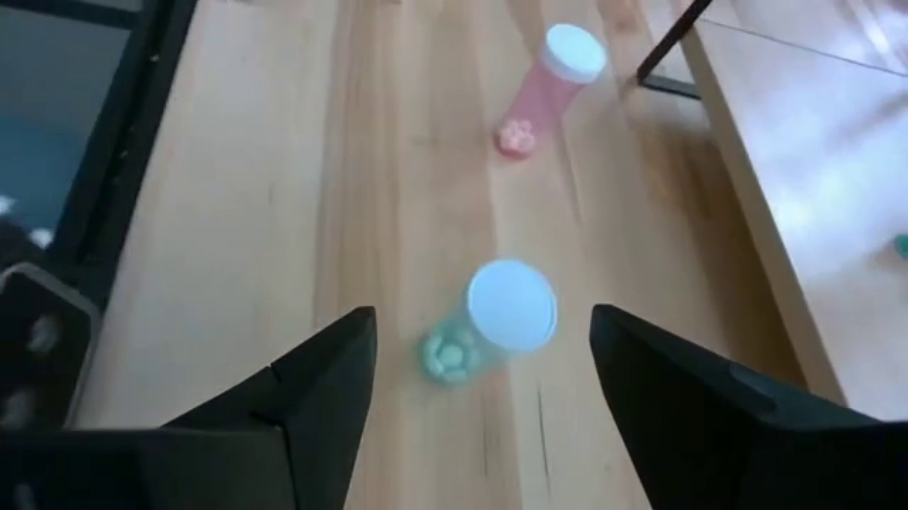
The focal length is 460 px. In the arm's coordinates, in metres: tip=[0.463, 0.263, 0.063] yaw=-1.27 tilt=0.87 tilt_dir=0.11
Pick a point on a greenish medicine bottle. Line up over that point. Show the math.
Greenish medicine bottle: at (495, 319)
Where the gripper would land: (484, 341)
Offset right in the image ≈ 0.003 m
Offset up in the image ≈ 0.005 m
Image right, in the arm's axes = (cos(yaw), sin(yaw)) = (cos(-1.27), sin(-1.27)) = (0.296, -0.955)
Image up, in the arm's axes = (-sin(yaw), cos(yaw)) = (0.955, 0.296)
Move = offset right × image right + offset up × image up = 0.003 × (0.296, -0.955) + 0.005 × (0.955, 0.296) = (0.006, -0.001) m
Goal = tip + move = (0.463, 0.263) + (0.006, -0.001) = (0.469, 0.262) m
Distance to move = √(0.006² + (-0.001)²) = 0.006 m
Lined up already (within 0.02 m)? 0.006 < 0.02, so yes
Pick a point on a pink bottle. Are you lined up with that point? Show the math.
Pink bottle: at (551, 82)
Where the gripper would land: (484, 341)
Offset right in the image ≈ 0.033 m
Offset up in the image ≈ 0.110 m
Image right, in the arm's axes = (cos(yaw), sin(yaw)) = (cos(-1.27), sin(-1.27)) = (0.296, -0.955)
Image up, in the arm's axes = (-sin(yaw), cos(yaw)) = (0.955, 0.296)
Move = offset right × image right + offset up × image up = 0.033 × (0.296, -0.955) + 0.110 × (0.955, 0.296) = (0.115, 0.001) m
Goal = tip + move = (0.463, 0.263) + (0.115, 0.001) = (0.578, 0.264) m
Distance to move = √(0.115² + 0.001²) = 0.115 m
Lined up (within 0.02 m)? 0.115 ≥ 0.02, so no
